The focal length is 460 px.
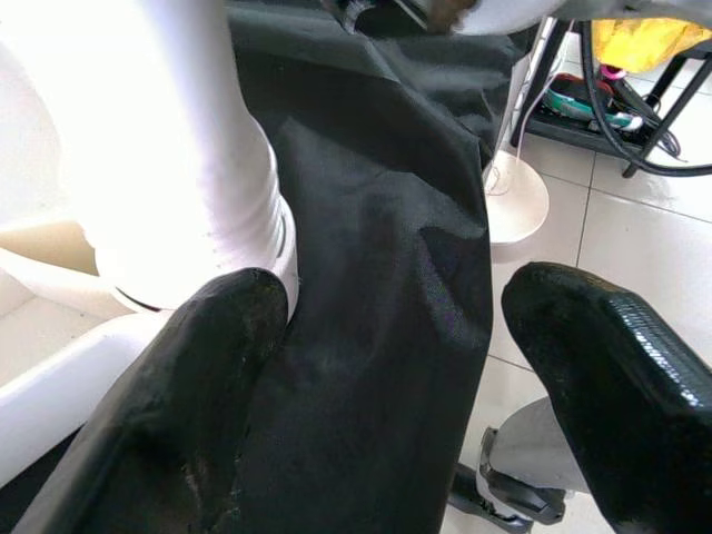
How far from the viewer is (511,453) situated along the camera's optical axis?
1.608ft

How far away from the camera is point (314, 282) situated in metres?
0.19

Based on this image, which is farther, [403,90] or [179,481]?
[403,90]

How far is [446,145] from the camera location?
0.708 ft

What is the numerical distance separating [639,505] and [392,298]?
0.403 ft

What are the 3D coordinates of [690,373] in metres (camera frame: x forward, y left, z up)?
(0.059, -0.044, -0.014)

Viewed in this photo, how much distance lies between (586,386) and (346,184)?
0.537 ft

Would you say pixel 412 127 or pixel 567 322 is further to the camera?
pixel 412 127

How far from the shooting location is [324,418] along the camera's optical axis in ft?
0.50

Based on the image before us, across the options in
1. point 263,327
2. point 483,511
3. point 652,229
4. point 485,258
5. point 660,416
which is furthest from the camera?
point 652,229

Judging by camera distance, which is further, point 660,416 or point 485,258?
point 485,258

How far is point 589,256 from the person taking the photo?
0.91 meters

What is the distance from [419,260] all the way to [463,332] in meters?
0.03

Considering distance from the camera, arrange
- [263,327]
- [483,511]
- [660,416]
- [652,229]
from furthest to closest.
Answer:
[652,229] > [483,511] > [263,327] > [660,416]

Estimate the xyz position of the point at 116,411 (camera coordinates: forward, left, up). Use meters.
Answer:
(0.058, 0.032, -0.019)

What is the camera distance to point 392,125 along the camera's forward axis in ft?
0.73

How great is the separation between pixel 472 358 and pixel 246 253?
0.318ft

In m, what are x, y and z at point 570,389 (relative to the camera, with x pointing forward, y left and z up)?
(0.075, -0.036, -0.020)

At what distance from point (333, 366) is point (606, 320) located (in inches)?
4.30

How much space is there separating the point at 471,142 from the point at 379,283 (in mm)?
87

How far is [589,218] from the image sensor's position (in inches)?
37.87

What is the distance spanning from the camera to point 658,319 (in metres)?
0.07

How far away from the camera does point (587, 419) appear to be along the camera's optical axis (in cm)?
7.1
